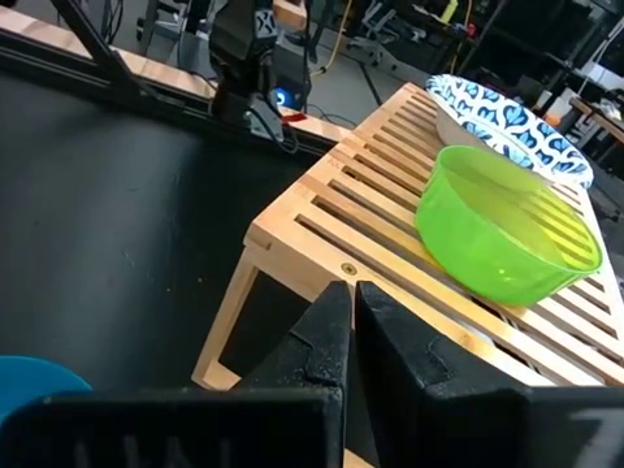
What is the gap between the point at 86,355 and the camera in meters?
0.313

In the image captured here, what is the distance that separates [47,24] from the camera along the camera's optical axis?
65.9 centimetres

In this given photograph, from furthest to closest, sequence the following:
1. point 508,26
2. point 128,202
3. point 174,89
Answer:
point 508,26, point 174,89, point 128,202

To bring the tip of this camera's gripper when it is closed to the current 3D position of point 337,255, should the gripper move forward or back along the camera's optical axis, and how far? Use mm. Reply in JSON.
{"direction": "forward", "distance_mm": 129}

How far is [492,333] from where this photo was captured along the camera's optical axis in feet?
0.786

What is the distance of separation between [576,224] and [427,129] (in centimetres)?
19.9

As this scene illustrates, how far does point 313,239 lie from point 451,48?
15.718 ft

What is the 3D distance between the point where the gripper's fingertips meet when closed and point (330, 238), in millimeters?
145

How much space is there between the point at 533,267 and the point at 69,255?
362 millimetres

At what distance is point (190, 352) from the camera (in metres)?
0.347

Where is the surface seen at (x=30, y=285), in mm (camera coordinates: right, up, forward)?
(-221, -40, 337)

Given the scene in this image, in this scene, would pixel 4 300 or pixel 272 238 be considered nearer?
pixel 272 238

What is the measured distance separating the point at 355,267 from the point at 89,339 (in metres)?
0.219

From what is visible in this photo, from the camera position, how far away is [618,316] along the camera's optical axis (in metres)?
0.304

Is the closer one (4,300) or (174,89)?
(4,300)

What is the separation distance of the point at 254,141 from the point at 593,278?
18.30 inches

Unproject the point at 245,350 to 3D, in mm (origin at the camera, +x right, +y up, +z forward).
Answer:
(-58, -101, 369)

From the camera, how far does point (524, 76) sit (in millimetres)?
4596

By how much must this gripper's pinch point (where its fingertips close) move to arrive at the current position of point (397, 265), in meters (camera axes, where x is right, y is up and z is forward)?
(0.037, -0.001, 0.141)

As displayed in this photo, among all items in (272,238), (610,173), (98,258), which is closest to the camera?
(272,238)

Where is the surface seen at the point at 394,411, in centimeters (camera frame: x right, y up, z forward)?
(1.4, -3.0, 7.1)

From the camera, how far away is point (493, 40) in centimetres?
447.8

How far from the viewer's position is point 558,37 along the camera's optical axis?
4.343 metres

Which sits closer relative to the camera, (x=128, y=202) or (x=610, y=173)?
(x=128, y=202)

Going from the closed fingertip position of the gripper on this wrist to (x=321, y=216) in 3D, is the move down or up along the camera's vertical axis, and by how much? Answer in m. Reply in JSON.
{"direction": "up", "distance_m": 0.029}

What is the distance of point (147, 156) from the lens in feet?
1.710

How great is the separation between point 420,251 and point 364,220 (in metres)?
0.040
